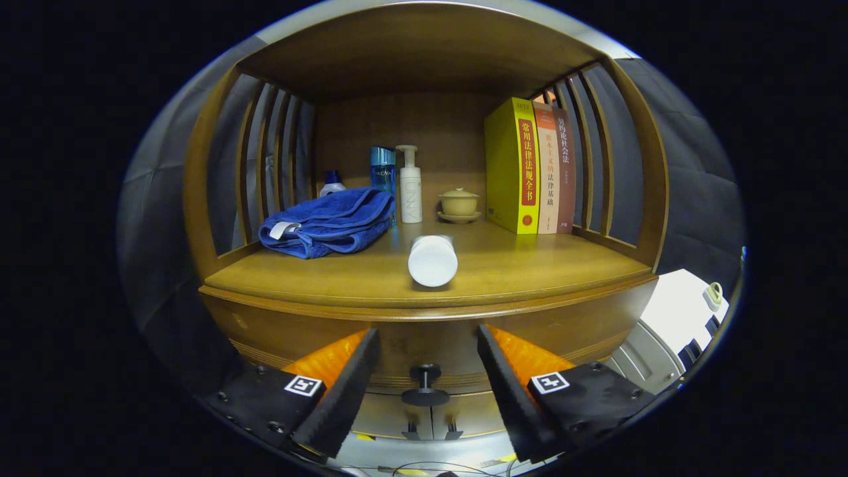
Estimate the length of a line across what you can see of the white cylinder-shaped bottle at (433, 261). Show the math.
Real size ~ 3.7 cm
Edges: (407, 261), (457, 261)
Apparent size = 457 - 407 = 50 px
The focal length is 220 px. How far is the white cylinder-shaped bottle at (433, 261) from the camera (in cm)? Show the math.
Distance = focal length * real size / apparent size = 220 * 3.7 / 50 = 16.3 cm
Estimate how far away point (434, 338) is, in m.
0.143
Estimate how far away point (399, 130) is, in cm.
42.5
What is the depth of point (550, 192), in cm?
31.4
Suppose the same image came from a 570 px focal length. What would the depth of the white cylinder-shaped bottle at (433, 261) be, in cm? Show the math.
Distance = focal length * real size / apparent size = 570 * 3.7 / 50 = 42.2 cm
